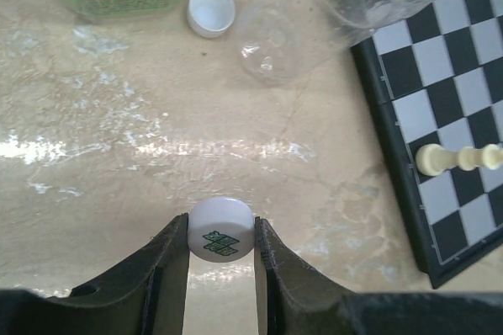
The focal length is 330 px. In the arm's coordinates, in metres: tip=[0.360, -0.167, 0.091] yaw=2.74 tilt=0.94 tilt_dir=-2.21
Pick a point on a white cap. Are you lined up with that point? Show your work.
White cap: pixel (223, 234)
Spot straight below the gripper: (221, 225)
Gap right in the picture ~ -0.003 m
Gap up in the picture ~ -0.002 m
Picture right, in the arm's axes = (cos(yaw), sin(yaw)) = (cos(2.74), sin(2.74)) = (-0.920, 0.391)
Picture up, in the arm's axes = (-sin(yaw), cos(yaw)) = (-0.391, -0.920)
Move = gap right * picture right + gap up * picture up = -0.003 * (-0.920, 0.391) + (-0.002) * (-0.391, -0.920) = (0.004, 0.001) m
Goal = tip + move = (0.360, -0.167) + (0.004, 0.001) = (0.364, -0.166) m
Distance to move = sqrt(0.004**2 + 0.001**2) = 0.004 m
Lined up (within 0.02 m)? 0.004 < 0.02, so yes
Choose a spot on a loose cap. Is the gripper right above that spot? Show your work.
Loose cap: pixel (210, 10)
Spot straight below the gripper: (221, 225)
Gap right in the picture ~ 0.010 m, ignoring height (the point only appears left of the landing spot because of the viewpoint)
Gap up in the picture ~ 0.137 m
Picture right, in the arm's axes = (cos(yaw), sin(yaw)) = (cos(2.74), sin(2.74)) = (-0.920, 0.391)
Picture up, in the arm's axes = (-sin(yaw), cos(yaw)) = (-0.391, -0.920)
Move = gap right * picture right + gap up * picture up = 0.010 * (-0.920, 0.391) + 0.137 * (-0.391, -0.920) = (-0.063, -0.122) m
Goal = tip + move = (0.360, -0.167) + (-0.063, -0.122) = (0.297, -0.289) m
Distance to move = sqrt((-0.063)**2 + (-0.122)**2) = 0.137 m
Lined up (within 0.02 m)? 0.137 >= 0.02, so no
